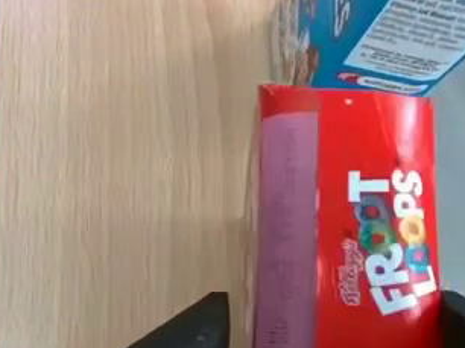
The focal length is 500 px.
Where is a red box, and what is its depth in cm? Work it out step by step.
Location: (341, 221)
Endpoints: (254, 259), (436, 259)
Size in the image = 436 − 254 = 182 px
Actual size ≈ 3.7 cm
Depth = focal length × actual size / size in the image = 500 × 3.7 / 182 = 10.2 cm
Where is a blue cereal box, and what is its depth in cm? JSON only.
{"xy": [379, 23], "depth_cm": 14.2}
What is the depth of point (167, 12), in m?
0.235
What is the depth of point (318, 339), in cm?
9.5
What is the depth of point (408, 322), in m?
0.096
